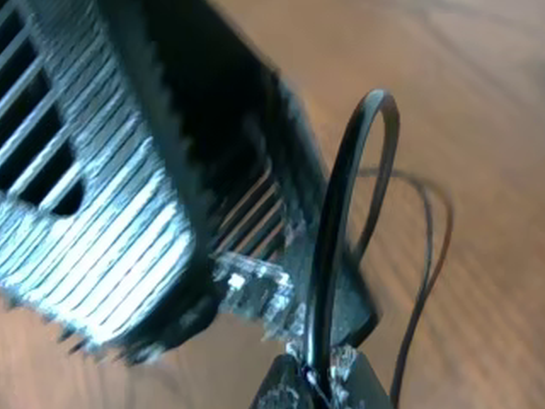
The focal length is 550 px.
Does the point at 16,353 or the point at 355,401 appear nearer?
the point at 355,401

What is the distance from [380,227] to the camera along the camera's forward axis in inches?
19.04

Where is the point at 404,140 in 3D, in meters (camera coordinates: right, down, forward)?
(0.129, -0.062, 0.529)

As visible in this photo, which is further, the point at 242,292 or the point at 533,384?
the point at 533,384

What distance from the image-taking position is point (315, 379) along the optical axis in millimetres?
83

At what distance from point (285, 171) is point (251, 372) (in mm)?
356

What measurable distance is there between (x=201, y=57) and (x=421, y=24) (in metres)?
0.541

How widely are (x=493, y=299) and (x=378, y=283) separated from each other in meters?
0.092

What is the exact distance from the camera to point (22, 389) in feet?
1.893

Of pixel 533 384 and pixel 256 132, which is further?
pixel 533 384

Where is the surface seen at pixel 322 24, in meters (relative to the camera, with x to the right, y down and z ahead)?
(0.065, -0.230, 0.706)

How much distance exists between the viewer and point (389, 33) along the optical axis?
2.077ft

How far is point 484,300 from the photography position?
1.317 ft

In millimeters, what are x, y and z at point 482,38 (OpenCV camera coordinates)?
(219, -173, 560)

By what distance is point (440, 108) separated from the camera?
531 millimetres

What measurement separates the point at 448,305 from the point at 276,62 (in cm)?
40.9

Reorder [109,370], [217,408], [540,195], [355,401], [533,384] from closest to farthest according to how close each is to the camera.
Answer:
[355,401], [533,384], [540,195], [217,408], [109,370]

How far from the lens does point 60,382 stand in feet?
1.825

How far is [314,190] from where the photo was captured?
0.133 metres

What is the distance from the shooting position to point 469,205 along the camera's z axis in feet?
1.490

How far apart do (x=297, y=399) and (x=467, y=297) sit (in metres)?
0.366

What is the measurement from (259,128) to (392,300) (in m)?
0.324

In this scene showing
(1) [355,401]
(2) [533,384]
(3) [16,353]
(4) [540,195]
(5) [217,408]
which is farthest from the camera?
(3) [16,353]
